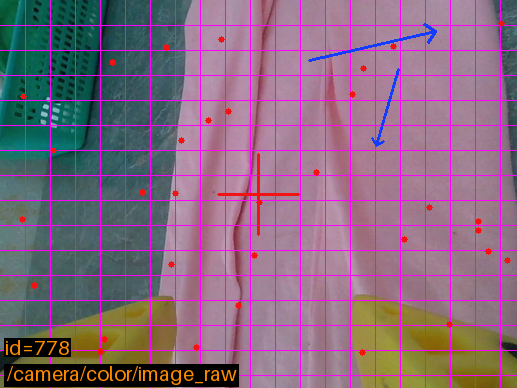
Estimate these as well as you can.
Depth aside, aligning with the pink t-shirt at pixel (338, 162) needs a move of 4.2 centimeters right and 1.1 centimeters up.
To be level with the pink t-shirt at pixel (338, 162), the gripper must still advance 9.4 centimeters.
